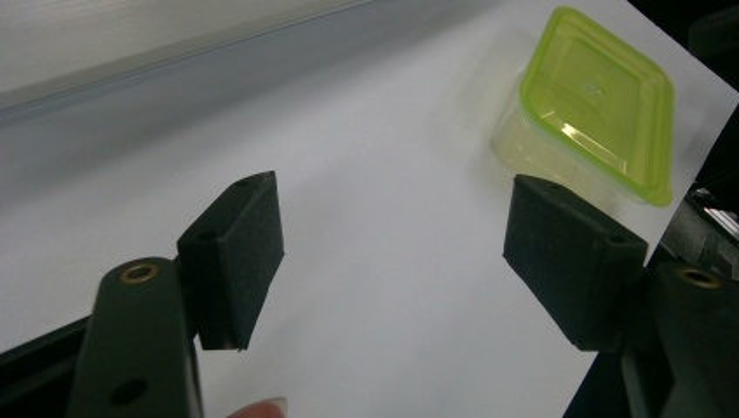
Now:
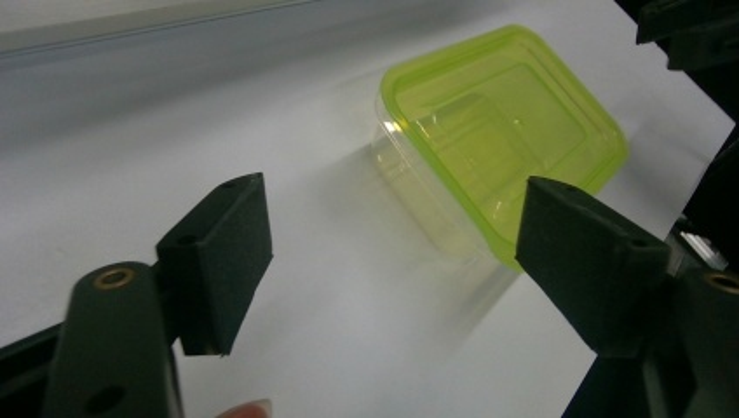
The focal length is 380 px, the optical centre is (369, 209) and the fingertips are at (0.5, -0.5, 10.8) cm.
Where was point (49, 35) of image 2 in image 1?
[76, 80]
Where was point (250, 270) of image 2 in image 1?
[264, 267]
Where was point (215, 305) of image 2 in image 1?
[233, 300]
